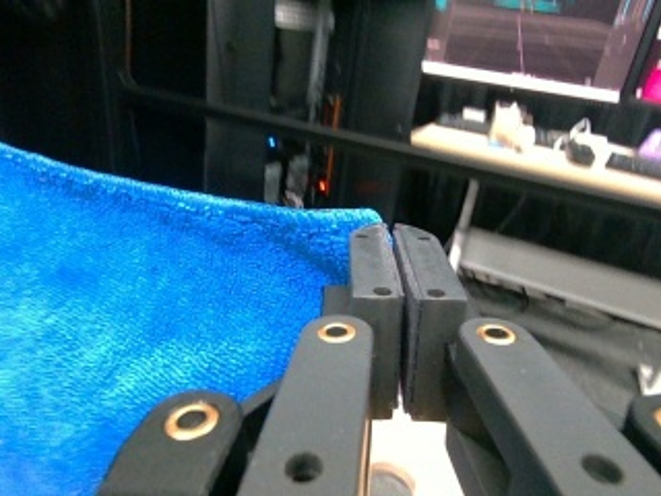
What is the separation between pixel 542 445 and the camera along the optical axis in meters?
0.048

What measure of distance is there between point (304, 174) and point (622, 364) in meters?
1.436

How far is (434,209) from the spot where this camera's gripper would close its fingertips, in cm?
185.1

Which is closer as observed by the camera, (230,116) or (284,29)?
(230,116)

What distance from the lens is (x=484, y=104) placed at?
1.693 metres

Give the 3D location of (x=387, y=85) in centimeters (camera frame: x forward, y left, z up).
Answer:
(153.9, -19.8, 56.0)

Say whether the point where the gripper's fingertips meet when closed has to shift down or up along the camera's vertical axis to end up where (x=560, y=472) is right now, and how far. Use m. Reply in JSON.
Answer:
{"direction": "down", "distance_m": 0.017}

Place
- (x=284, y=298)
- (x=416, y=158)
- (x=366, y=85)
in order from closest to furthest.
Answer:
1. (x=284, y=298)
2. (x=416, y=158)
3. (x=366, y=85)

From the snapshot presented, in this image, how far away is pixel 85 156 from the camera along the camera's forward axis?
1.449m

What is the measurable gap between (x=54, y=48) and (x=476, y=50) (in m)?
1.193

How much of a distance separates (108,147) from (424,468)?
4.352ft

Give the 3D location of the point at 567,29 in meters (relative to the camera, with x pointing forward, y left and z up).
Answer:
(1.207, -0.658, 0.606)

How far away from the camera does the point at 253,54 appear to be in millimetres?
1402

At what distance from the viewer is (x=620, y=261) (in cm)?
167.0

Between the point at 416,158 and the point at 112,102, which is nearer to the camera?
the point at 416,158

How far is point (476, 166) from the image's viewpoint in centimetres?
92.2

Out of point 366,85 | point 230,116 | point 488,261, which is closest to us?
point 230,116

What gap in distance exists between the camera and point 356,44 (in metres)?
1.783

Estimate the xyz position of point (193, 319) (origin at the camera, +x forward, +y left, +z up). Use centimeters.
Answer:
(15.7, 4.7, -2.5)

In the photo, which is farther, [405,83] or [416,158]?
[405,83]

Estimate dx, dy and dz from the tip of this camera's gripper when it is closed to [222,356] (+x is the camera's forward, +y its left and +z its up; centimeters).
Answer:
(3.9, 5.0, -3.0)

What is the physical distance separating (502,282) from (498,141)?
101.7 cm

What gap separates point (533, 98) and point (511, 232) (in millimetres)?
535

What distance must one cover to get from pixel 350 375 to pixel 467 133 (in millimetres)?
1254

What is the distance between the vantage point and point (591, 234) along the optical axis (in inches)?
66.33

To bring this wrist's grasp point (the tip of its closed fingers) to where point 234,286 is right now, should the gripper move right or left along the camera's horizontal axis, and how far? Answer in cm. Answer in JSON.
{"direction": "left", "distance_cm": 4.6}

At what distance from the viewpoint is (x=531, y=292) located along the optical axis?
192.2 centimetres
